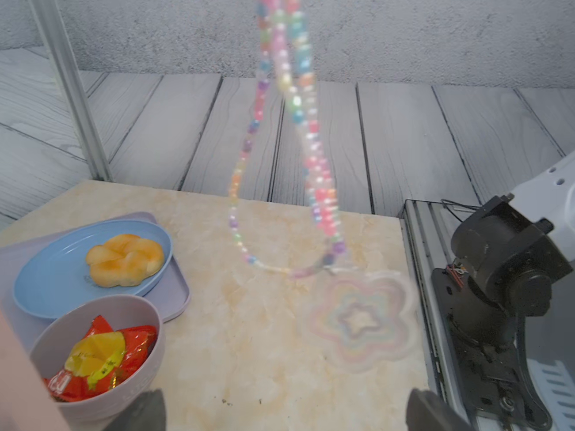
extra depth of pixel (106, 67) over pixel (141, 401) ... 0.525 m
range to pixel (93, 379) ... 0.246 m
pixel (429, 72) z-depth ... 0.532 m
